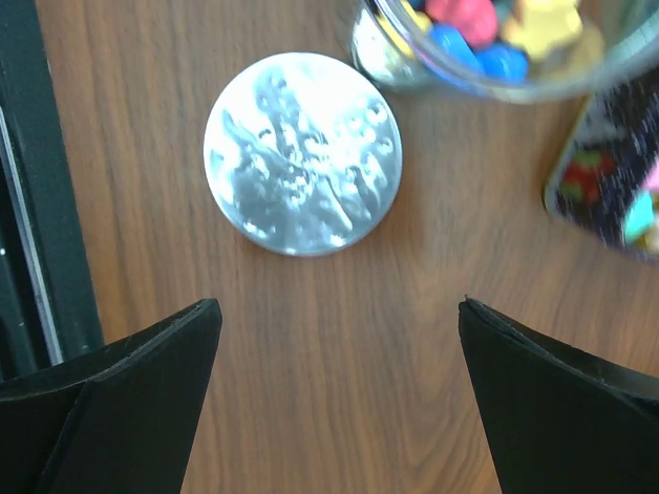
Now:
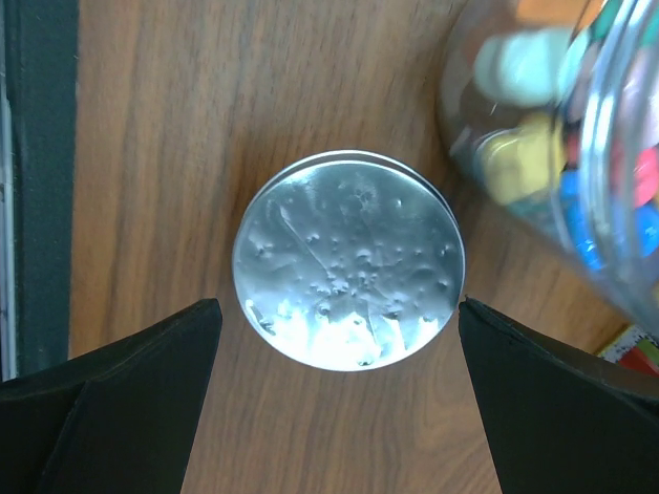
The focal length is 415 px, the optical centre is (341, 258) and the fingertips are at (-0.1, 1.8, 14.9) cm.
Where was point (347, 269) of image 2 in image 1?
[301, 154]
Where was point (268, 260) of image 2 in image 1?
[234, 165]
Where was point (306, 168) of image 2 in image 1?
[243, 75]
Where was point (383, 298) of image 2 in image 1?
[339, 171]
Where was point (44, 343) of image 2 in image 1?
[77, 316]
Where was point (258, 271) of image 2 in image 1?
[230, 177]
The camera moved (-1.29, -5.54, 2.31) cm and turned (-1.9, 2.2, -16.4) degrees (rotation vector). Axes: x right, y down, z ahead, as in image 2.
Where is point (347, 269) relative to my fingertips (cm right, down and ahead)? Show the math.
Match in image 1: (301, 154)
Lens distortion: small
Without the rotation = (301, 154) rotated by (1.9, -2.2, 16.4) degrees = (318, 130)
Shift in y = 130 - 269 = -139 px
Pixels from centre = 130 - 258 = -128 px
Depth = (focal length * move down - pixels from centre * move ahead) / shift = (415 * (-5.54) - (-128) * 2.31) / (-139) = (-2299.1 - (-295.68)) / (-139) = -2003.42 / (-139) = 14.4 cm
Right of the camera = (x - centre x) * depth / focal length = (347 - 341) * 14.4 / 415 = 0.2 cm
Down from the camera = (y - centre y) * depth / focal length = (269 - 258) * 14.4 / 415 = 0.4 cm
From the fingertips = (right, down, depth) - fingertips = (0.2, 0.4, 14.4) - (-0.1, 1.8, 14.9) = (0.3, -1.4, -0.5) cm
Between the fingers? maybe
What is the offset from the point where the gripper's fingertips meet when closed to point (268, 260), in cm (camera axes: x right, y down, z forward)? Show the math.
Match in image 1: (234, 165)
Lens distortion: small
Without the rotation = (234, 165) rotated by (1.9, -2.2, 16.4) degrees = (249, 120)
Shift in y = 120 - 260 = -140 px
Pixels from centre = 120 - 258 = -138 px
Depth = (focal length * move down - pixels from centre * move ahead) / shift = (415 * (-5.54) - (-138) * 2.31) / (-140) = (-2299.1 - (-318.78)) / (-140) = -1980.32 / (-140) = 14.1 cm
Right of the camera = (x - centre x) * depth / focal length = (268 - 341) * 14.1 / 415 = -2.5 cm
Down from the camera = (y - centre y) * depth / focal length = (260 - 258) * 14.1 / 415 = 0.1 cm
From the fingertips = (right, down, depth) - fingertips = (-2.5, 0.1, 14.1) - (-0.1, 1.8, 14.9) = (-2.4, -1.7, -0.8) cm
Between the fingers? maybe
